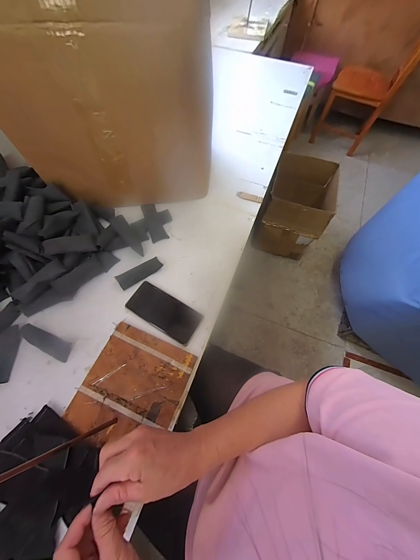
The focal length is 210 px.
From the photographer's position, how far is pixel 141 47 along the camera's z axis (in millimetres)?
325

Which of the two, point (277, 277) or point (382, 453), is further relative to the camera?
point (277, 277)

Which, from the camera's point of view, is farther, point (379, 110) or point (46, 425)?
point (379, 110)

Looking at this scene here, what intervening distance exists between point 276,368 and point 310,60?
7.962 ft

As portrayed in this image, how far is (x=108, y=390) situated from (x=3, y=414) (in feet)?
0.63

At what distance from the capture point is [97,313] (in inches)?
17.41

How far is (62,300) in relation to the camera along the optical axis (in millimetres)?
451

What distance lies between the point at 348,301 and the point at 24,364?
129.6cm

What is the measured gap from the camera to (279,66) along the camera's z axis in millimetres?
967

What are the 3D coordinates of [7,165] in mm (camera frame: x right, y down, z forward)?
(-562, -317, 577)

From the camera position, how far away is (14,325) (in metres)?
0.43

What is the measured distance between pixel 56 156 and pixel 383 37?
2542mm

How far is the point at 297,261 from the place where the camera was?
4.693ft

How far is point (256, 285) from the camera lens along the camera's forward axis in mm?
1332

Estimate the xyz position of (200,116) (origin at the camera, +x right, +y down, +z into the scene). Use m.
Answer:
(-0.020, -0.337, 0.430)

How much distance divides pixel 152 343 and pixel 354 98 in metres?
2.28

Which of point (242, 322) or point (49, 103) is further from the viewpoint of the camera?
point (242, 322)

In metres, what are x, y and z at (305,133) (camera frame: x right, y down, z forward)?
(0.882, -1.351, 1.916)

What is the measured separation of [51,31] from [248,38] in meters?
1.25

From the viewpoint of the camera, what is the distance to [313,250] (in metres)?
1.46

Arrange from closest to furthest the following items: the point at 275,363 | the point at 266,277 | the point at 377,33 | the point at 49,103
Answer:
the point at 49,103
the point at 275,363
the point at 266,277
the point at 377,33

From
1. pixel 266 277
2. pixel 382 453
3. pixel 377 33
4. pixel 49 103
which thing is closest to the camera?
pixel 382 453

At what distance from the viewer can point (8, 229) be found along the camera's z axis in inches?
16.48
